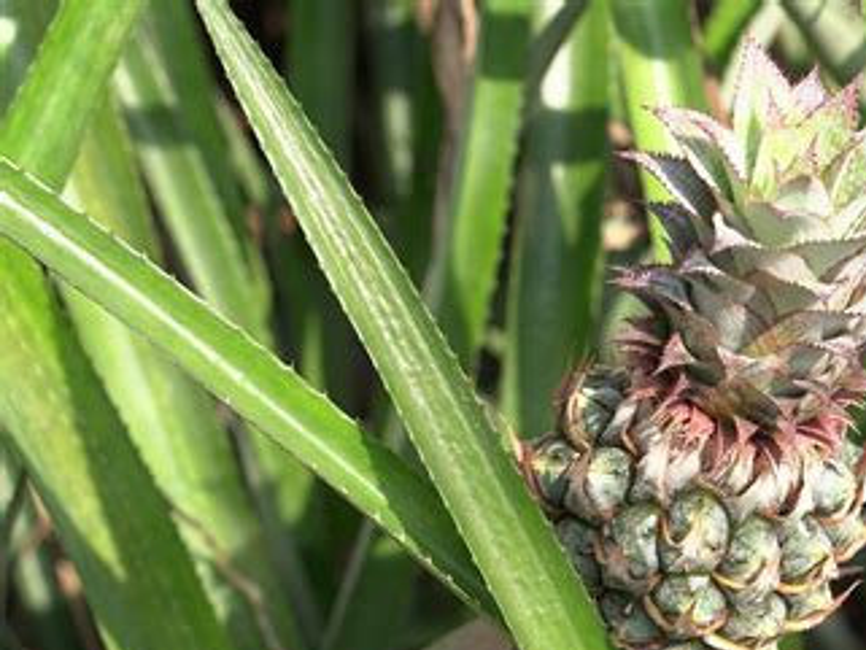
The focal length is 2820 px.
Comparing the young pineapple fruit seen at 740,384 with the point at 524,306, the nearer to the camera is the young pineapple fruit seen at 740,384.
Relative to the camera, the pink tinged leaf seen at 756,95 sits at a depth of 0.815 meters.
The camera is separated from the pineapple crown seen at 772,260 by 0.780 meters.
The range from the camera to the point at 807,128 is 0.792 meters.
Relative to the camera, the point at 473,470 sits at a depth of 0.770 meters.
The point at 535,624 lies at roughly 0.755 meters from the camera.
